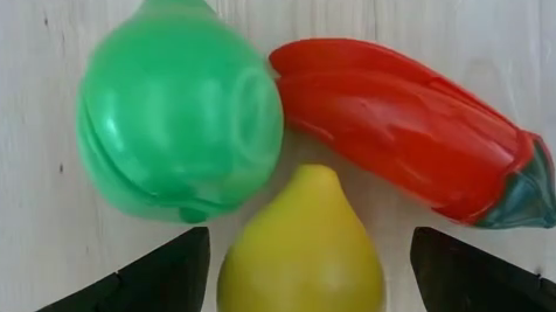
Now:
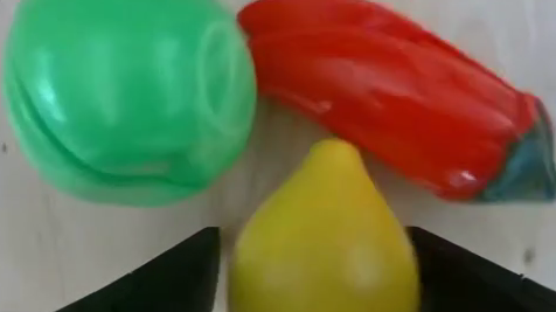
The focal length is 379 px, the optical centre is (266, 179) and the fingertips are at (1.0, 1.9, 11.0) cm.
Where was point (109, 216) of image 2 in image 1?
[151, 229]
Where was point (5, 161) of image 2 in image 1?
[63, 180]
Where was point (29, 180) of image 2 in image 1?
[83, 196]
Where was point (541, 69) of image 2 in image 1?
[545, 107]
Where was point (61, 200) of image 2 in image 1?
[111, 214]
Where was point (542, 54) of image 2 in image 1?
[546, 94]
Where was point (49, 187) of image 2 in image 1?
[103, 203]
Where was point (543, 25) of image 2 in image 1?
[546, 67]
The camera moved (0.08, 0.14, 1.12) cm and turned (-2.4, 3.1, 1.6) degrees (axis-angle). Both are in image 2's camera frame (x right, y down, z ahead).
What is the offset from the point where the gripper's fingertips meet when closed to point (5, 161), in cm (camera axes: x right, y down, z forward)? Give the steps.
Same point in image 1: (63, 180)
Lens distortion: small
Without the rotation = (63, 180) rotated by (2.4, -3.1, -1.6) degrees = (36, 170)
Disparity in x = 36 - 5 = 31 px
Pixels from centre = 36 - 266 = -230 px
Depth = (focal length * move right - pixels from centre * move ahead) / disparity = (379 * 0.08 - (-230) * 1.12) / 31 = (30.32 - (-257.6)) / 31 = 287.92 / 31 = 9.3 cm
Right of the camera = (x - centre x) * depth / focal length = (5 - 266) * 9.3 / 379 = -6.4 cm
Down from the camera = (y - centre y) * depth / focal length = (161 - 179) * 9.3 / 379 = -0.4 cm
From the fingertips = (right, down, depth) - fingertips = (-6.4, -0.4, 9.3) - (1.0, 1.9, 11.0) = (-7.4, -2.3, -1.7) cm
Between the fingers? no
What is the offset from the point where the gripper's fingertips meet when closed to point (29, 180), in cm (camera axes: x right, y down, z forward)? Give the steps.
Same point in image 1: (83, 196)
Lens distortion: small
Without the rotation = (83, 196) rotated by (2.4, -3.1, -1.6) degrees = (58, 186)
Disparity in x = 58 - 29 = 29 px
Pixels from centre = 58 - 266 = -208 px
Depth = (focal length * move right - pixels from centre * move ahead) / disparity = (379 * 0.08 - (-208) * 1.12) / 29 = (30.32 - (-232.96)) / 29 = 263.28 / 29 = 9.1 cm
Right of the camera = (x - centre x) * depth / focal length = (29 - 266) * 9.1 / 379 = -5.7 cm
Down from the camera = (y - centre y) * depth / focal length = (180 - 179) * 9.1 / 379 = 0.0 cm
From the fingertips = (right, down, depth) - fingertips = (-5.7, 0.0, 9.1) - (1.0, 1.9, 11.0) = (-6.7, -1.9, -1.9) cm
Between the fingers? no
